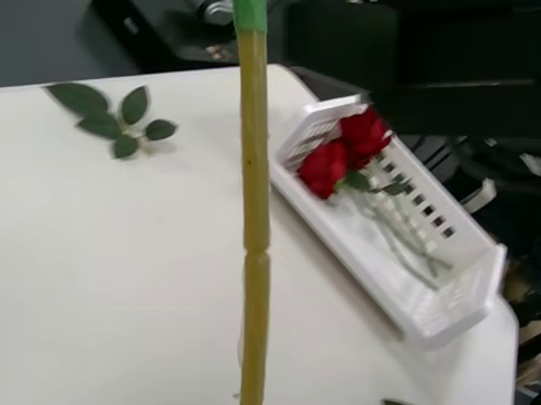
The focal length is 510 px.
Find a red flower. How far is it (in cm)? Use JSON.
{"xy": [321, 170], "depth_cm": 76.1}
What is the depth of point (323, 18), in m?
0.165
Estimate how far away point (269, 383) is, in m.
0.500
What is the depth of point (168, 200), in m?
0.586
